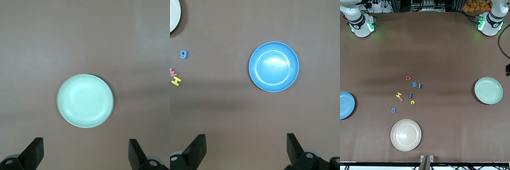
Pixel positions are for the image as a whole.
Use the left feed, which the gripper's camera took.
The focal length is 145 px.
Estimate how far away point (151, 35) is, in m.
0.510
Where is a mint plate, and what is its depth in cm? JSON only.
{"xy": [85, 100], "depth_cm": 54.9}
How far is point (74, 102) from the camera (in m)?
0.550
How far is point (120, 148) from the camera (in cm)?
59.1
